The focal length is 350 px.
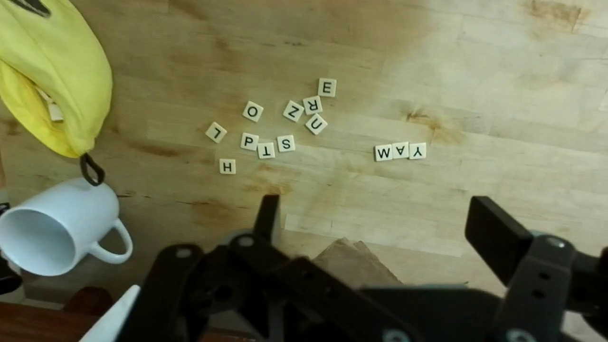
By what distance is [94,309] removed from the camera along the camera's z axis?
46.0cm

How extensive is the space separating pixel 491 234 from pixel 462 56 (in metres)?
0.28

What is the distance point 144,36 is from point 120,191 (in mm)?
192

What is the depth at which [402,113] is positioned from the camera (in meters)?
0.39

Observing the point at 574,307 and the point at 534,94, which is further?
the point at 534,94

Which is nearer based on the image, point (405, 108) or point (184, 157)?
point (405, 108)

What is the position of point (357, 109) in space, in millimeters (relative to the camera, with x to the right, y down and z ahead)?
(57, -70, 386)

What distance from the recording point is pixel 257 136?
40.2 cm

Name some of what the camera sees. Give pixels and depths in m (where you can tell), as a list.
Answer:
- yellow pouch (57, 71): 0.346 m
- white mug (62, 228)

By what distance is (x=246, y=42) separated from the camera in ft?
1.20

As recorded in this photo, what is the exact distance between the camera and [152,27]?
0.36m

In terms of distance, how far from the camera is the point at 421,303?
0.09 metres

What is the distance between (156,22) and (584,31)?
1.422ft

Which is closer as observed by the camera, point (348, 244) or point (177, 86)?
point (177, 86)

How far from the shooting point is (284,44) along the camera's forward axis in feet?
1.20

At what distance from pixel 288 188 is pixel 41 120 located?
274mm

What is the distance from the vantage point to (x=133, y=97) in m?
0.39

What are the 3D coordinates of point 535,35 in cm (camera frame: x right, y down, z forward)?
(23.1, -13.8, 35.1)
